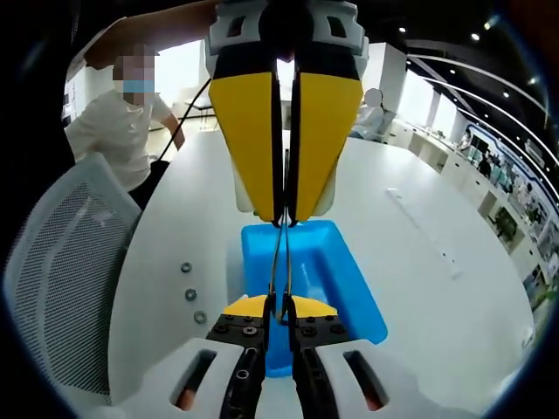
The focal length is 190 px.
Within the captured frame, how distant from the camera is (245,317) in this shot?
76 mm

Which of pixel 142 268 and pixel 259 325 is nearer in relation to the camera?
pixel 259 325

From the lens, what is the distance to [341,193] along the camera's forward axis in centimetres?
39.7

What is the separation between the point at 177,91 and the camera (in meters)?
2.916

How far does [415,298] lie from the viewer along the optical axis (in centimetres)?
20.6

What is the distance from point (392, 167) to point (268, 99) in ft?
2.312

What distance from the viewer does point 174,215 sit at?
290 mm

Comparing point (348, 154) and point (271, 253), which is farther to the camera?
point (348, 154)

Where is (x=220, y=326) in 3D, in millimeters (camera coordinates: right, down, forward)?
(-26, 49, 66)

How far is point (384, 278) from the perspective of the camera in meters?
0.236

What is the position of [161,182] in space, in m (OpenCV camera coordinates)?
(-0.282, -0.071, 0.362)

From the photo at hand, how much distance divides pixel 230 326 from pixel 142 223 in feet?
0.981

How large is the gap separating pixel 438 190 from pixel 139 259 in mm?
891

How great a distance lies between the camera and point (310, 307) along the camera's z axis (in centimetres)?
8.8

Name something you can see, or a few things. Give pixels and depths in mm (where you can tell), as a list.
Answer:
- tweezers (281,263)
- tabletop (175,219): 283 mm
- blue container (336,289): 213 mm

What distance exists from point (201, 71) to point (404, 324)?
4.358m

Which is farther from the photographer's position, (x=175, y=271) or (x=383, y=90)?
(x=383, y=90)

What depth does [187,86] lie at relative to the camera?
2893 mm
